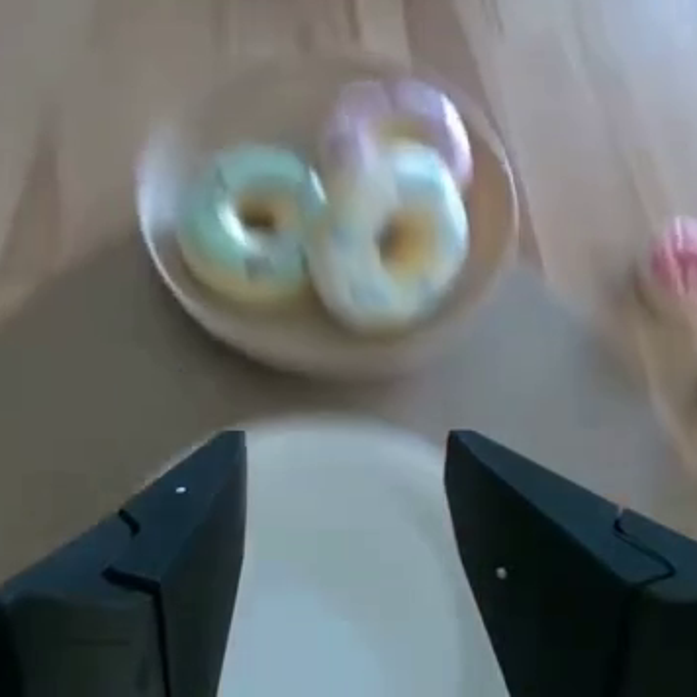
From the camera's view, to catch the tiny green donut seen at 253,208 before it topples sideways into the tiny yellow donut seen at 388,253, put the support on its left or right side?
right

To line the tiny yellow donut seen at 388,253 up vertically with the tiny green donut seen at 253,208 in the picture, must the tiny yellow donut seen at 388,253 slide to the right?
no

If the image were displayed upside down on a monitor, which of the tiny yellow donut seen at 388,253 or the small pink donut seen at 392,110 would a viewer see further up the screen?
the tiny yellow donut

